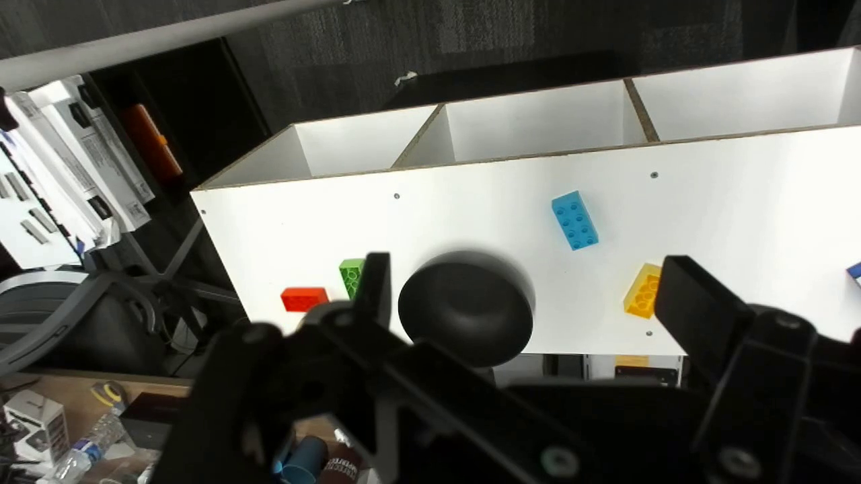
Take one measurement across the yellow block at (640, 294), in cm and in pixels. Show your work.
Actual size ≈ 6.4 cm
Edge pixels: (637, 315), (646, 263)
Apparent size = √((646 - 637)² + (315 - 263)²) = 53 px
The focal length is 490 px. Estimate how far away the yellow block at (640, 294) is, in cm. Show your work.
Depth = focal length × actual size / apparent size = 490 × 6.4 / 53 = 59.2 cm
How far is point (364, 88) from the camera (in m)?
1.373
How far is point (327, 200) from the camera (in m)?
0.654
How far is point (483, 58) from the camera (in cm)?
124.1
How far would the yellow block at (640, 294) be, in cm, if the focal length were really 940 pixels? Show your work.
Depth = focal length × actual size / apparent size = 940 × 6.4 / 53 = 113.5 cm
